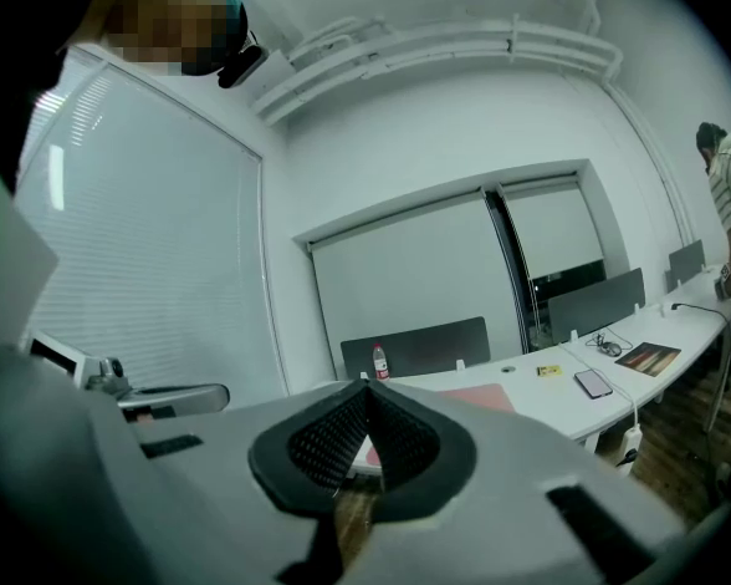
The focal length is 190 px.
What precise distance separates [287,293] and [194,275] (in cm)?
53.6

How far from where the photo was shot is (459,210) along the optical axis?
39.40 inches

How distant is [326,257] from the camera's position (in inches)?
50.42

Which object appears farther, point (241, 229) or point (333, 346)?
point (333, 346)

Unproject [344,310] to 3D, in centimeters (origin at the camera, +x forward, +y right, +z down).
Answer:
(122.4, -13.5, 11.9)

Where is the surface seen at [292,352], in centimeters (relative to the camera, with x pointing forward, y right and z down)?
(102.4, -42.3, 35.1)

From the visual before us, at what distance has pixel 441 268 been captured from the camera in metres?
1.025

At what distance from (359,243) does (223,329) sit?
91.2 centimetres

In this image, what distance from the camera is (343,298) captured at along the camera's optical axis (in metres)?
1.228

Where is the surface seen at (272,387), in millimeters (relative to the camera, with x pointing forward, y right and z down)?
(861, -482, 496)

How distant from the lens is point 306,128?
4.337 ft

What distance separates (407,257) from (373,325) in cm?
46.8

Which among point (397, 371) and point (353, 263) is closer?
point (397, 371)

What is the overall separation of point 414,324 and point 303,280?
78.9 centimetres

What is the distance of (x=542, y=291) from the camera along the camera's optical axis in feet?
2.836

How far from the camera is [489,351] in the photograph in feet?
2.585

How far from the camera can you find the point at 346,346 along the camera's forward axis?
1029 millimetres

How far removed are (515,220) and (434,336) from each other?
87.9 centimetres

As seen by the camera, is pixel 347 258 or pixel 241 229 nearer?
pixel 241 229

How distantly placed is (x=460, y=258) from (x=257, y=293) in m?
1.150

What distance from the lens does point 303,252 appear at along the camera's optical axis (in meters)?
1.339
